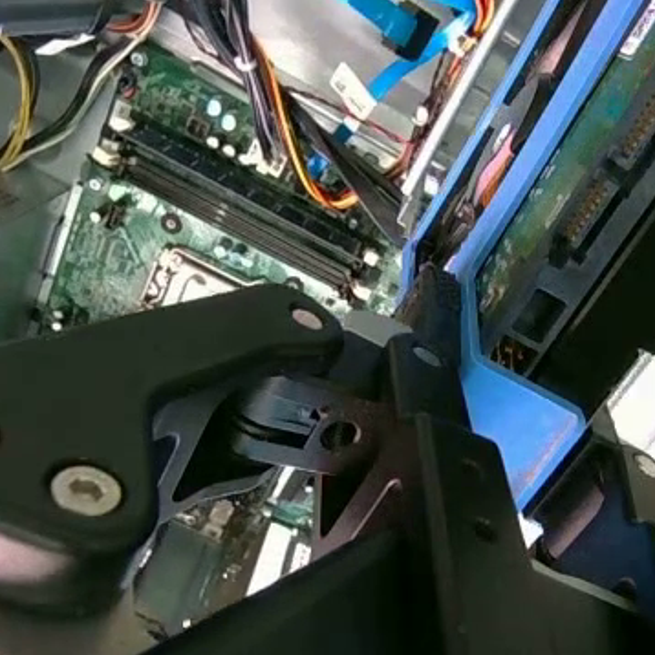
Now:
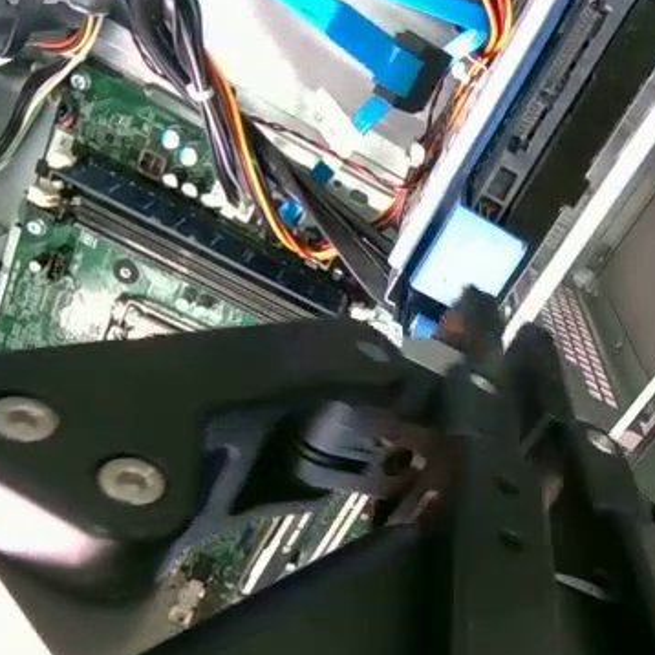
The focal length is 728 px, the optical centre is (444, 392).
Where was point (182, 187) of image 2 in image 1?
[222, 148]
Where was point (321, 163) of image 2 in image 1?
[342, 125]
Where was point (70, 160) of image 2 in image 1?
[130, 124]
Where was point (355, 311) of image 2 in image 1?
[368, 256]
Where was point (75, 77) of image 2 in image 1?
[135, 55]
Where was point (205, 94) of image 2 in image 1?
[250, 65]
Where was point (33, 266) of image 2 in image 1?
[94, 217]
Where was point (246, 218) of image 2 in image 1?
[277, 173]
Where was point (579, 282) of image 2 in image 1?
hidden
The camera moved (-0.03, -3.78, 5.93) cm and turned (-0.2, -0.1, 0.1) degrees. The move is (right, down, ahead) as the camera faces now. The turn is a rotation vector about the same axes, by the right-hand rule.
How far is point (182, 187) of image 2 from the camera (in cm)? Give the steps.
In image 1: (222, 148)
Lens distortion: small
Without the rotation = (222, 148) rotated by (0.2, 0.1, -0.1) degrees = (223, 146)
Parallax in x = 223 - 182 = 41 px
Pixels from centre = 223 - 444 = -221 px
Depth = (focal length * move right - pixels from centre * move ahead) / parallax = (728 * (-0.03) - (-221) * 5.93) / 41 = (-21.84 - (-1310.53)) / 41 = 1288.69 / 41 = 31.4 cm
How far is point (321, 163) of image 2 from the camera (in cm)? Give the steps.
In image 1: (342, 125)
Lens distortion: small
Without the rotation = (342, 125) rotated by (0.2, 0.1, -0.1) degrees = (343, 122)
Parallax in y = 122 - 163 = -41 px
Pixels from centre = 122 - 392 = -270 px
Depth = (focal length * move down - pixels from centre * move ahead) / parallax = (728 * (-3.78) - (-270) * 5.93) / (-41) = (-2751.84 - (-1601.1)) / (-41) = -1150.74 / (-41) = 28.1 cm
